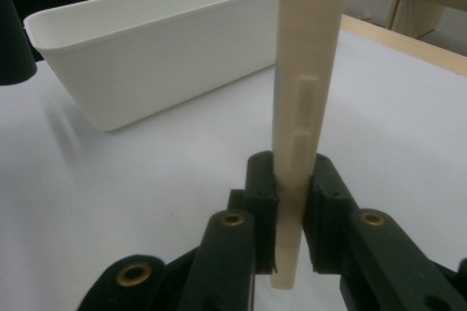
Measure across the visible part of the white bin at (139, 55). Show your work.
True size ≈ 22.2 cm
Edge pixels: (49, 65), (269, 65)
Apparent size = 269 - 49 = 220 px
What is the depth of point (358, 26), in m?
0.48
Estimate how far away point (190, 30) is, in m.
0.27
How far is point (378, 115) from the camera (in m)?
0.29
